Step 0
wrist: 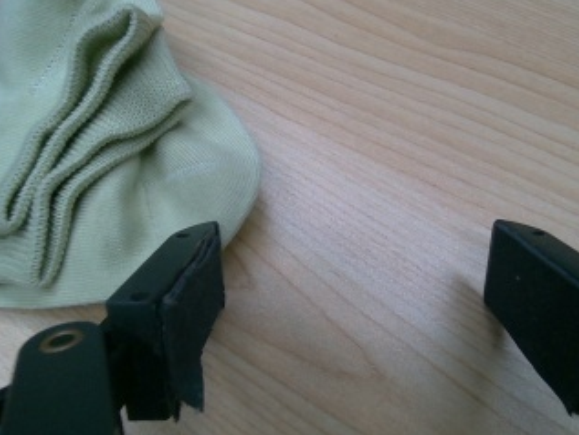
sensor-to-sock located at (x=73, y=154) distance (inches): 4.2
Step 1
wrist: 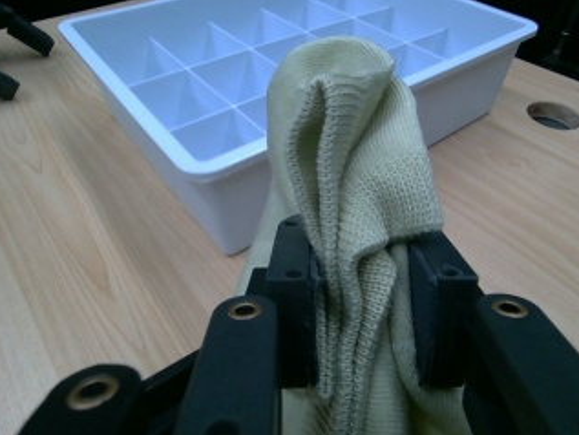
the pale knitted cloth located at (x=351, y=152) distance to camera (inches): 3.5
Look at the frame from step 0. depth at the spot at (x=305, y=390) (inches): 3.7
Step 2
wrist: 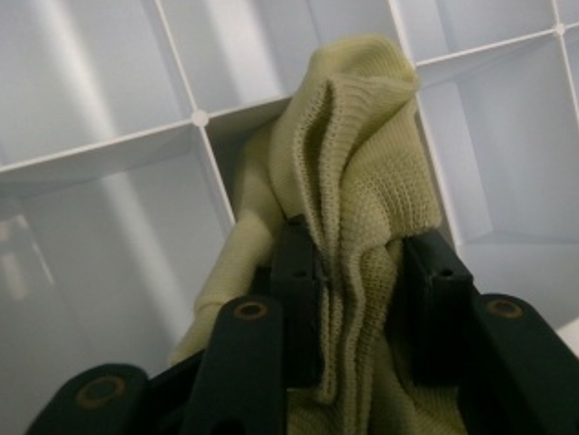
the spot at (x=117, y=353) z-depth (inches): 5.7
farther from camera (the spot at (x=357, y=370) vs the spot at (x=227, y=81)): spot at (x=227, y=81)
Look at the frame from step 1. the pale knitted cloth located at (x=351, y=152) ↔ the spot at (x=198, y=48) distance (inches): 13.9
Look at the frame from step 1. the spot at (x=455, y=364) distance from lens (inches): 2.9
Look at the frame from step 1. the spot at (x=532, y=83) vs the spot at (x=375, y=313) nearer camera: spot at (x=375, y=313)
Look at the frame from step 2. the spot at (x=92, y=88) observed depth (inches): 5.5
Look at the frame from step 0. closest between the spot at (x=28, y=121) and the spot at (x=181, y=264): spot at (x=181, y=264)
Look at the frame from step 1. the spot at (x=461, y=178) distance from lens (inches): 11.9
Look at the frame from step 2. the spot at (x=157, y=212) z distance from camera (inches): 5.7
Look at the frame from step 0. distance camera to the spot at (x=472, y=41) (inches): 6.2
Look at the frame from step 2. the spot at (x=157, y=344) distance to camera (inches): 5.8
